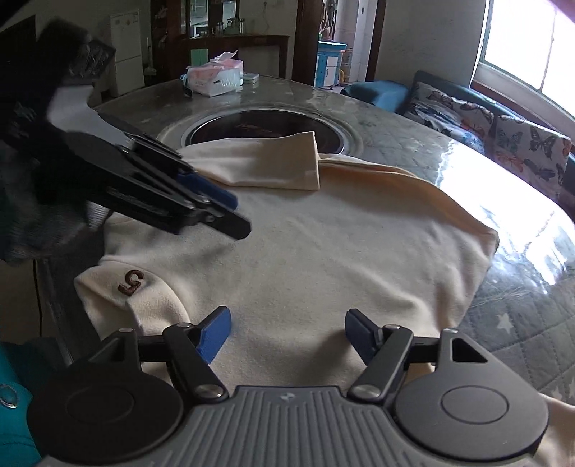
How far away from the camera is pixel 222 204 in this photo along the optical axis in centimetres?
16.9

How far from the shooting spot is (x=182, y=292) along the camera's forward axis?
16.9 centimetres

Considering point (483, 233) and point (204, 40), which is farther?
point (204, 40)

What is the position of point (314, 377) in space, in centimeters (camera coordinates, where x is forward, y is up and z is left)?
(13.6, -7.1, -1.5)

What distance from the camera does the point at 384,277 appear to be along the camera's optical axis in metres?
0.192

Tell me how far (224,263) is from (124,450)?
6.16 inches

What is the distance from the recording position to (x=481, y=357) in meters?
0.063

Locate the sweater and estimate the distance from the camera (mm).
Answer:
[323, 252], 206 mm

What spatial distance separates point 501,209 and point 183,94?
0.701 meters

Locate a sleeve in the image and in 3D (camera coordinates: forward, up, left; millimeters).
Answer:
(266, 165), at (272, 89, 23)

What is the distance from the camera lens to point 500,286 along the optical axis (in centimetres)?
19.7

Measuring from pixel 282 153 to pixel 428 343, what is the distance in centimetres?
24.3

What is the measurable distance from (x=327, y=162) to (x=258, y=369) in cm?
22.1

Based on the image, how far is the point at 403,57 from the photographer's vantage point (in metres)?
1.515

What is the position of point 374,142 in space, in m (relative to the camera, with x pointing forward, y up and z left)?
(0.382, 0.170, -0.135)

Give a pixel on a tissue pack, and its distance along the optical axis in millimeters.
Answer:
(216, 77), 487 millimeters

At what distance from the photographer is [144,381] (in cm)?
5.5

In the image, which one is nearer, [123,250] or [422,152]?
[123,250]

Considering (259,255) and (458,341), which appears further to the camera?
(259,255)

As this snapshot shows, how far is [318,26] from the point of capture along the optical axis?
189.7 cm
